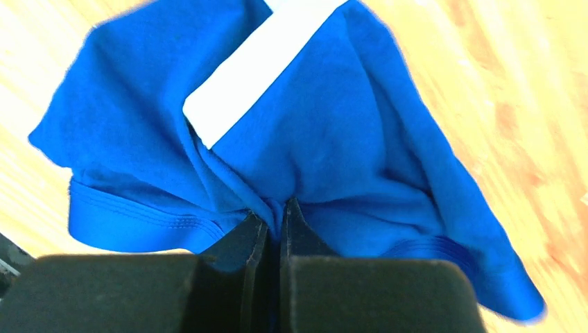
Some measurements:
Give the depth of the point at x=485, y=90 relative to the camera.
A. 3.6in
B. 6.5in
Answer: B.
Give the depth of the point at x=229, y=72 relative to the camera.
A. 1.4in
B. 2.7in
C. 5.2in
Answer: C.
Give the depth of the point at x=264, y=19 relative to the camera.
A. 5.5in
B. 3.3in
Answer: A.
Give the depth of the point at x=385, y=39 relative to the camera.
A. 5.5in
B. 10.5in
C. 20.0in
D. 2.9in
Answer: A.
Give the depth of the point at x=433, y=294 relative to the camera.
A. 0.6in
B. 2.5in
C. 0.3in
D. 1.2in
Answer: D.
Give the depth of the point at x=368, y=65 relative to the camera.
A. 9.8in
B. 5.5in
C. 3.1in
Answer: B.
